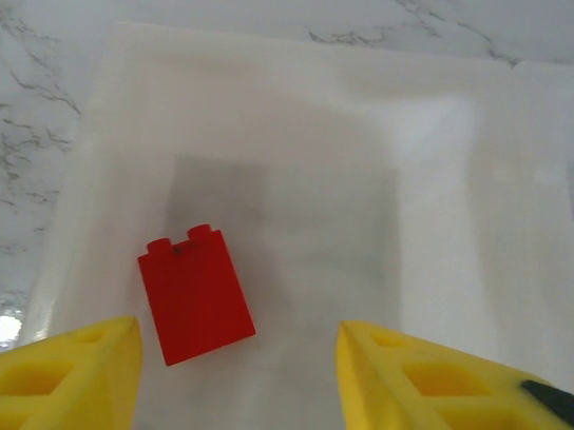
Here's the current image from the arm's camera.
Could you estimate how far the red lego @ (x=195, y=295) is from the camera? Answer in centimeters.
Seen from the camera, the red lego @ (x=195, y=295) lies at a depth of 14.2cm.
Would the red lego @ (x=195, y=295) make it through a 2cm-wide passage? True or false?
false
